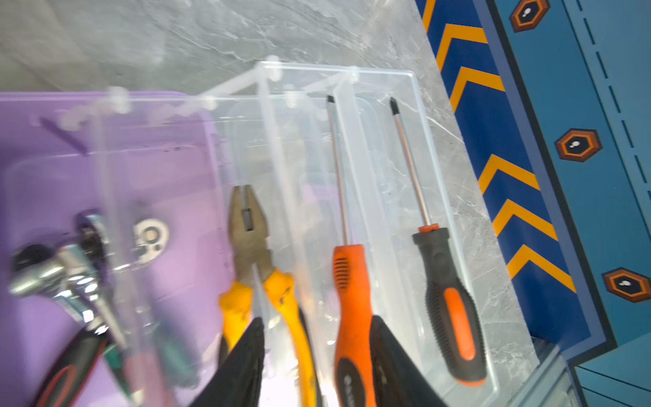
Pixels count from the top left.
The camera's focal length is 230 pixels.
If the red-handled screwdriver at x=354, y=312 rolls and bumps the steel ratchet wrench at x=80, y=268, does the steel ratchet wrench at x=80, y=268 get pushed left or right as the camera sees it?
Answer: left
Suppose the black-and-orange screwdriver at x=448, y=299 is moved to where the pliers at x=250, y=233 now sits. Which way does it go in the image, right or left?
Answer: left
If a right-to-left scan line sweeps across the photo, does it pass the gripper before or after the black-and-orange screwdriver at x=448, y=299?
Answer: after
Rotate the picture 90 degrees clockwise. Does the red-handled screwdriver at x=354, y=312 end up above or below the pliers at x=250, y=233?
Answer: below
For someone looking through this camera's viewfinder, is the steel ratchet wrench at x=80, y=268 on their left or right?
Answer: left
